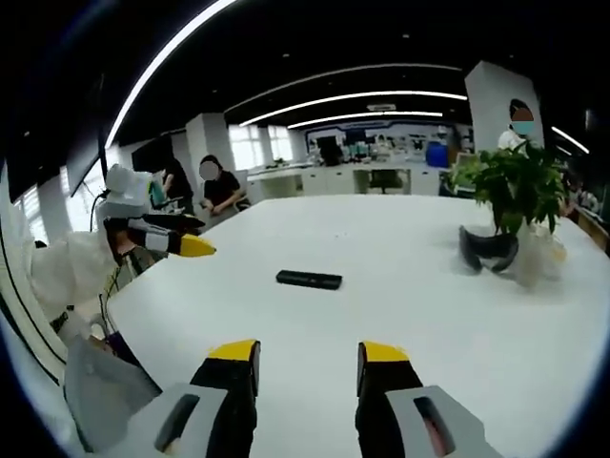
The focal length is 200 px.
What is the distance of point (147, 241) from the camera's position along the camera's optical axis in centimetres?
20.7

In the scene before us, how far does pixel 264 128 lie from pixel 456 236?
5.369m

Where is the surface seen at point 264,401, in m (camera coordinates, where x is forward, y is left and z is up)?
(0.204, 0.056, -0.209)

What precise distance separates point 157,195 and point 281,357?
1875mm

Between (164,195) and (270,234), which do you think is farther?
(164,195)

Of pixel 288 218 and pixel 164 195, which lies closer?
pixel 288 218

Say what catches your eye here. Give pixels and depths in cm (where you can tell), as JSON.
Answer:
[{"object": "potted green plant", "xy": [515, 186]}, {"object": "white table", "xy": [400, 315], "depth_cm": 30.5}, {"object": "slim black remote control", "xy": [308, 279], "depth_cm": 42.8}]

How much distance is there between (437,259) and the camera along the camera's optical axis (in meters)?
0.423

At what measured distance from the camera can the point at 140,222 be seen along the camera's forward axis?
0.207 m

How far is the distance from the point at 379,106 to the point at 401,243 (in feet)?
16.638

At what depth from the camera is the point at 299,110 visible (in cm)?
433.2

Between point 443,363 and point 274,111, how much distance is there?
5.060 metres

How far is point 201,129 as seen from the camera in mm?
2875

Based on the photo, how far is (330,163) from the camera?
3.153 meters

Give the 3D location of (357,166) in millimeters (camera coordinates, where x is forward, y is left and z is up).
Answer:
(2497, -687, 1040)

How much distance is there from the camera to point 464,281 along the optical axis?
33.2cm

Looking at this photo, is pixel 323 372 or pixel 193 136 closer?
pixel 323 372

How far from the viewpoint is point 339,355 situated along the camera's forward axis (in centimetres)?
26.1
